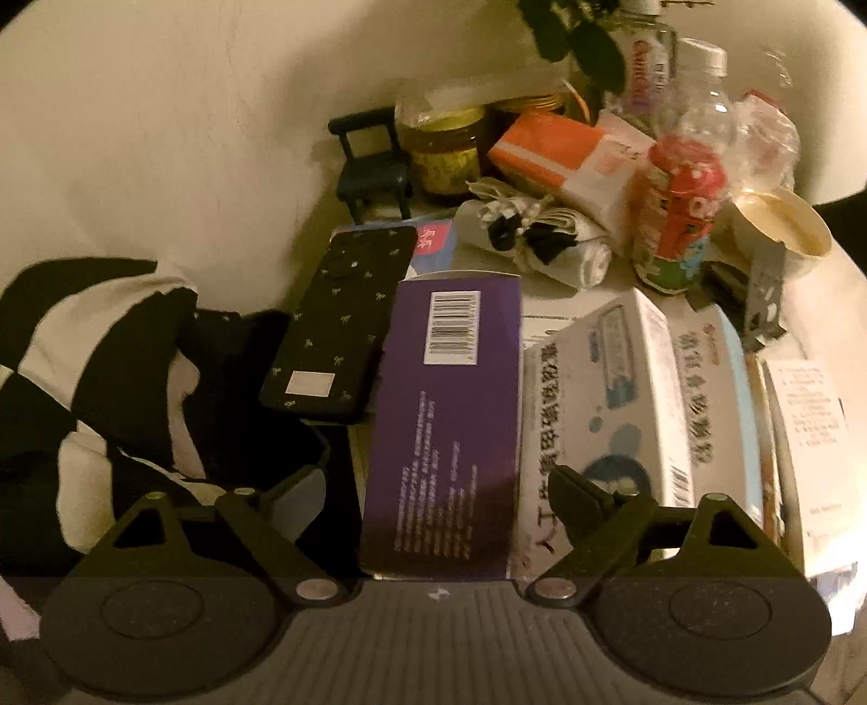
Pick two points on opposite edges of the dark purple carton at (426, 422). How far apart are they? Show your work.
Real size ~ 6.4 cm
Edges: (375, 418), (519, 432)
Size in the image = sqrt((519 - 375)**2 + (432 - 418)**2) = 145 px
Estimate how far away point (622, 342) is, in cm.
17.2
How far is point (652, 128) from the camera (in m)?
0.247
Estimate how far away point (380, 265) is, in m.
0.281
